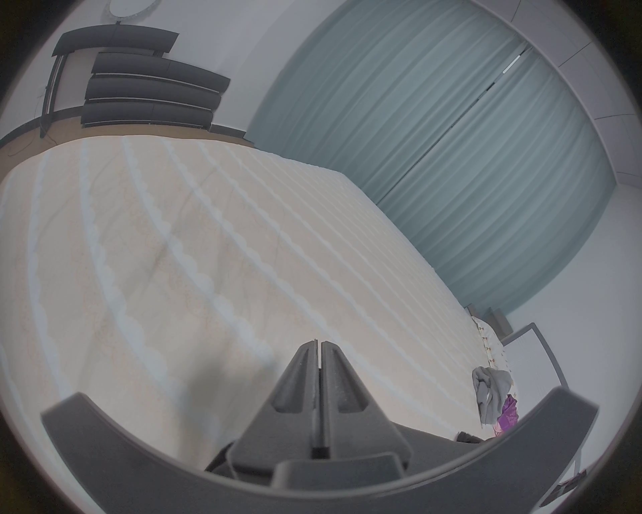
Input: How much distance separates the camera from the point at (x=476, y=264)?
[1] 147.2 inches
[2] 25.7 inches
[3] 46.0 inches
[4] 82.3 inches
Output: 3
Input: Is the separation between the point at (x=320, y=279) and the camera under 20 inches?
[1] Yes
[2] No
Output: 1
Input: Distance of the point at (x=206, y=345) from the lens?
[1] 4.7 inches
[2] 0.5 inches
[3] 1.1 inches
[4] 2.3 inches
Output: 1
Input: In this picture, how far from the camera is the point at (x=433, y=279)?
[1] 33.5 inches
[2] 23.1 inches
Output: 1
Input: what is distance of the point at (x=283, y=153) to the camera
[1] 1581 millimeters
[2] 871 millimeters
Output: 1
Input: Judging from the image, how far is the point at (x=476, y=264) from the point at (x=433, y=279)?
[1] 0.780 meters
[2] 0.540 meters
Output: 1
